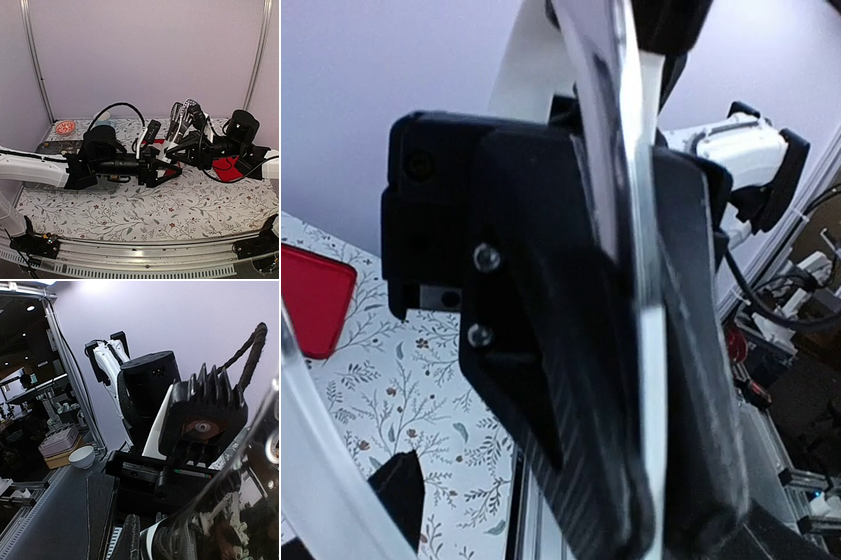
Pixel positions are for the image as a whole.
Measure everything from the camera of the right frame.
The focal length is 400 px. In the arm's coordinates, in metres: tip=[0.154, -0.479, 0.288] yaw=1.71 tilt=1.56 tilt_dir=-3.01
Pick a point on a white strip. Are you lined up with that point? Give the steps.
White strip: pixel (649, 385)
Spot straight below the gripper: (549, 476)
Offset right in the image ≈ -0.014 m, ignoring height (the point only appears right of the landing spot because of the viewpoint)
Offset up in the image ≈ -0.025 m, ignoring height (the point only appears above the landing spot because of the viewpoint)
Image right, in the arm's axes = (cos(yaw), sin(yaw)) = (cos(1.71), sin(1.71)) = (-0.139, 0.990)
Image up, in the arm's axes = (-sin(yaw), cos(yaw)) = (-0.990, -0.139)
Move = offset right × image right + offset up × image up = -0.014 × (-0.139, 0.990) + (-0.025) × (-0.990, -0.139) = (0.027, -0.010) m
Goal = tip + move = (0.154, -0.479) + (0.027, -0.010) = (0.181, -0.489) m
Distance to move = √(0.027² + (-0.010)²) = 0.029 m
Lined up (within 0.02 m)? 0.029 ≥ 0.02, so no
